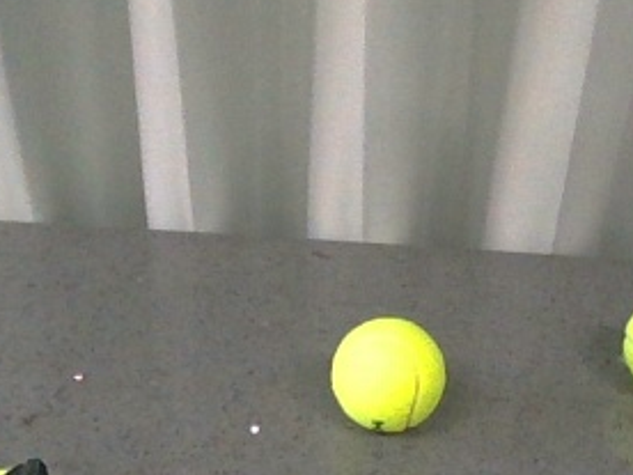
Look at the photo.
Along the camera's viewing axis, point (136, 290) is 688 mm out.
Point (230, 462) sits 518 mm from the camera.
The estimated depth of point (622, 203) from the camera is 733 mm.
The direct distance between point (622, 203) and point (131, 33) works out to 404 mm.
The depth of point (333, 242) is 773 mm.
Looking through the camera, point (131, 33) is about 696 mm away.
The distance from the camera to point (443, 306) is 687 mm.
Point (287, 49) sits 698 mm from the camera.
